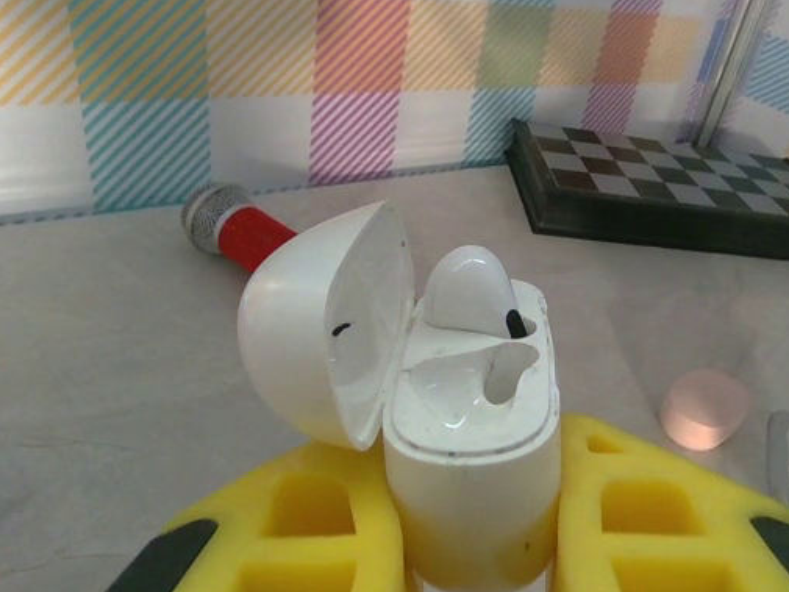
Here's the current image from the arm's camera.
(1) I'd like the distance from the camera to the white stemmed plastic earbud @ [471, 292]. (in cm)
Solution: 8.5cm or so.
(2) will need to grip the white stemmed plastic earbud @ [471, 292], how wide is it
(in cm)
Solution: Maybe 1.2cm.
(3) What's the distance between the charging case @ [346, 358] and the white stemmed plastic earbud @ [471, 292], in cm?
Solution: approx 2.3cm
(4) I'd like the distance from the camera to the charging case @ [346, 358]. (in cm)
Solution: Close to 6.7cm.
